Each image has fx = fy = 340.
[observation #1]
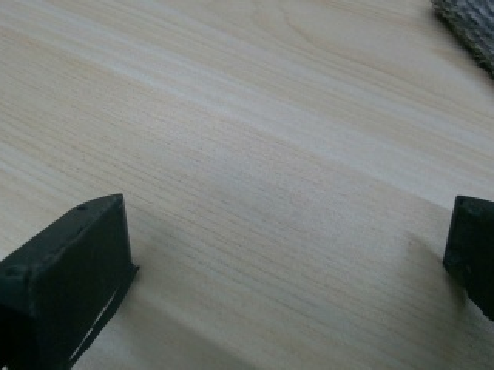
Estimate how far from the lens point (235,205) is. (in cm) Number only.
10.6

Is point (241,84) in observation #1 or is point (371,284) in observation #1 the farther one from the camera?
point (241,84) in observation #1

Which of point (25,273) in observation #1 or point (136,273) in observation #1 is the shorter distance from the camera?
point (25,273) in observation #1

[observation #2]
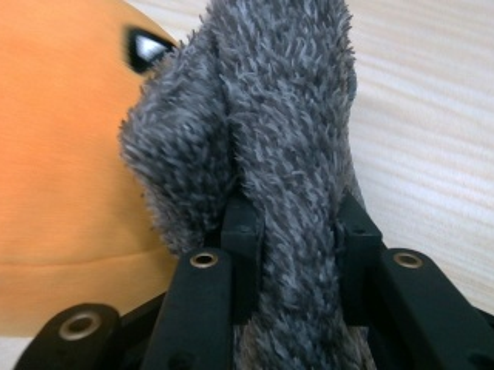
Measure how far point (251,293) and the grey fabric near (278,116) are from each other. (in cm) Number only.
4.2

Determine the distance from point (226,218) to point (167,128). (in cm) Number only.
2.6

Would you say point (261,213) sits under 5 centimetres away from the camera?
no

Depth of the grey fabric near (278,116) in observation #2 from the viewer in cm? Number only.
8.1

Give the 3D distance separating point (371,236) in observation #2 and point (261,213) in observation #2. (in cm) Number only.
2.6

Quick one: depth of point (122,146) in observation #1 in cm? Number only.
11.8

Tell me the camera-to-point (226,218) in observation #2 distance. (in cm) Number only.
8.1

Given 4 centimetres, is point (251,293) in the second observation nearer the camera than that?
no

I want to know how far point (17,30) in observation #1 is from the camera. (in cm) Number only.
14.7

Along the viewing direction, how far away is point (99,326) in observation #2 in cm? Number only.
5.8

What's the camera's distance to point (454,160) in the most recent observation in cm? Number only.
17.1

